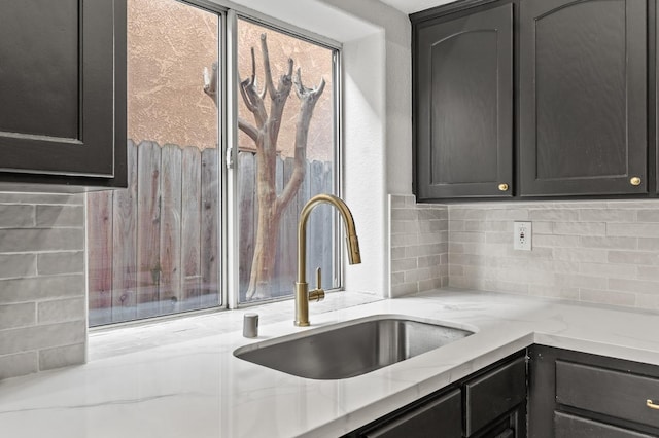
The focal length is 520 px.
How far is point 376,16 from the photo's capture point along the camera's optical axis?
220cm

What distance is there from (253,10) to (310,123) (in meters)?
0.53

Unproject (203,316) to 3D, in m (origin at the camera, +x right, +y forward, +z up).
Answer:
(-0.44, 1.83, -0.34)

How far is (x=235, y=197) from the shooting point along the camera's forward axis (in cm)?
194

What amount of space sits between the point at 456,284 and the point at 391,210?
0.59 m

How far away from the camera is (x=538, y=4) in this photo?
1988 mm

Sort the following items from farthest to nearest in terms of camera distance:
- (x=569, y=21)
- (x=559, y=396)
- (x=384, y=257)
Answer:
(x=384, y=257) → (x=569, y=21) → (x=559, y=396)

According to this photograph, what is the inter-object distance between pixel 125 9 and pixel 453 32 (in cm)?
154

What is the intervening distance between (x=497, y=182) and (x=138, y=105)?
4.52 ft

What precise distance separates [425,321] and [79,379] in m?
1.15

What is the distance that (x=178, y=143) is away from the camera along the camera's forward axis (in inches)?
70.8

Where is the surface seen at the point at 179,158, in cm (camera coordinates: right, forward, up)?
(-52, 180, 21)

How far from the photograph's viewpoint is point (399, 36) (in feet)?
7.61

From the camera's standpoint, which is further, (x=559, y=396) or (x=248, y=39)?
(x=248, y=39)

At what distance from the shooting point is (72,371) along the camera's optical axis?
1.25 m

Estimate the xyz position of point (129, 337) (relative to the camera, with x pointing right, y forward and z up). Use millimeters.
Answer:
(-595, 1538, -353)

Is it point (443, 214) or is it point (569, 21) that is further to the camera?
point (443, 214)

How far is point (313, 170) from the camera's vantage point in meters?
2.30

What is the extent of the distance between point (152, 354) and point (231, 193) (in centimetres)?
72

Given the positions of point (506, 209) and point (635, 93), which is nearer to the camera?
point (635, 93)

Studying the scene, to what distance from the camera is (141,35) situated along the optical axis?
1.71 metres

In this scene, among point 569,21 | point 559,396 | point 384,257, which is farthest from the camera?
point 384,257

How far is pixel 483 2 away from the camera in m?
2.14
